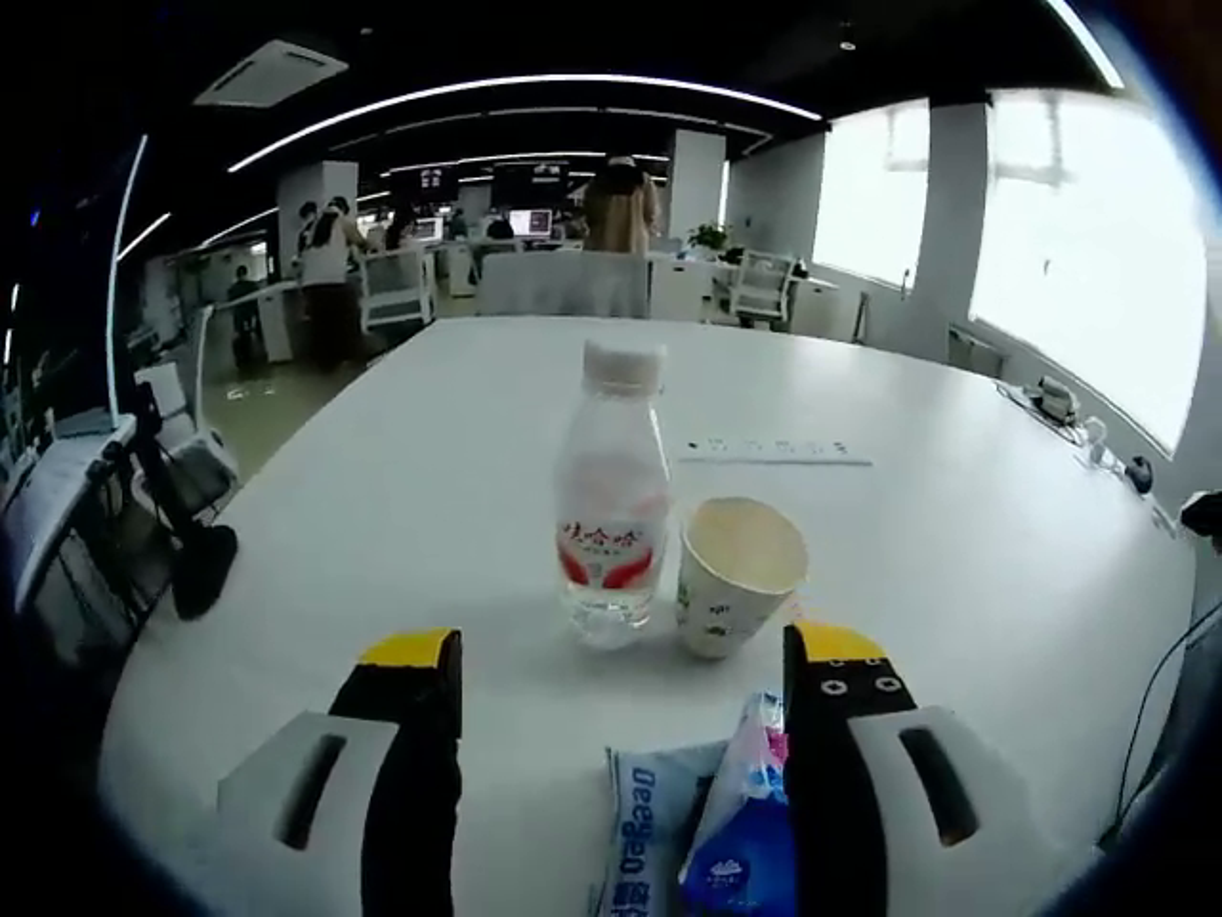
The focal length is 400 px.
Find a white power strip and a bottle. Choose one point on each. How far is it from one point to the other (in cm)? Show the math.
White power strip: pixel (697, 449), depth ≈ 42.5 cm
Bottle: pixel (613, 472), depth ≈ 15.7 cm
Offset across the image ≈ 8.4 cm
Depth offset = 42.5 - 15.7 = 26.8 cm
Total distance = √(offset across the image² + depth offset²) = √(8.4² + 26.8²) = 28.1 cm
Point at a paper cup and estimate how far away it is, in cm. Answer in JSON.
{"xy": [745, 553], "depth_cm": 22.3}
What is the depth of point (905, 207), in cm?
225.2
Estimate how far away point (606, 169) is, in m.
2.13
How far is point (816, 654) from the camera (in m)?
0.08
